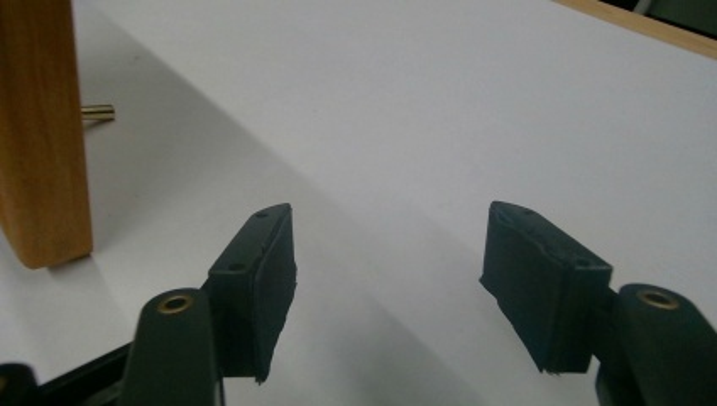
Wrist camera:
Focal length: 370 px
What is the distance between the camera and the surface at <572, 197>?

Approximately 180 mm

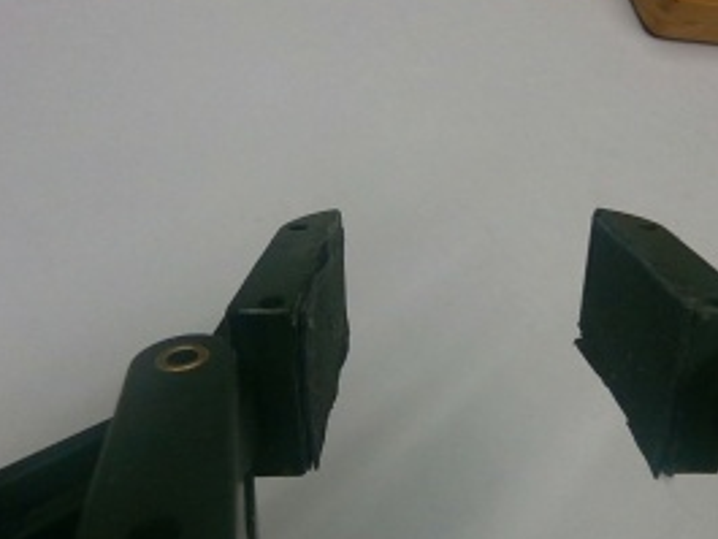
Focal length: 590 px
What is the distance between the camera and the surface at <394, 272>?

Approximately 181 mm

